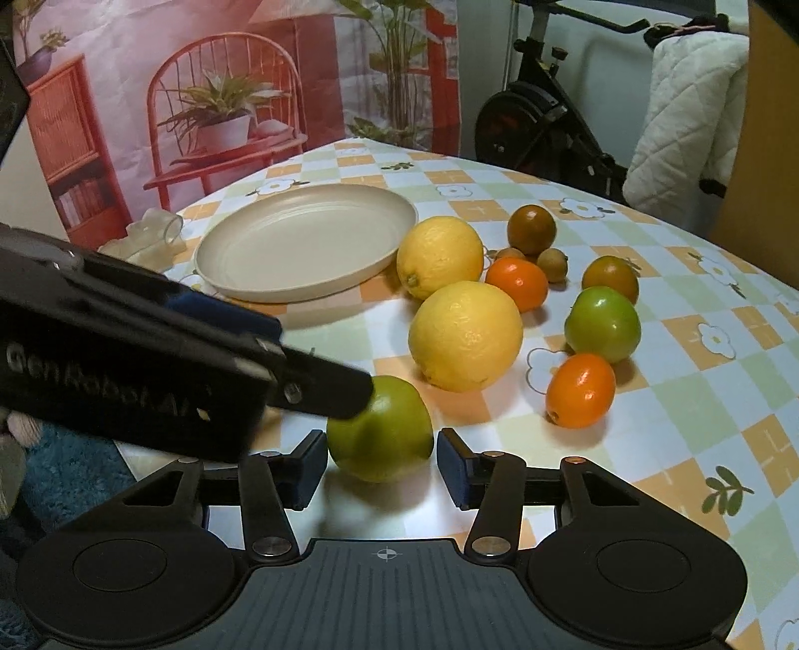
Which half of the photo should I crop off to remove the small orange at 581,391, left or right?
right
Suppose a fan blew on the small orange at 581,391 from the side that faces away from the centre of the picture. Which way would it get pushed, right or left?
left
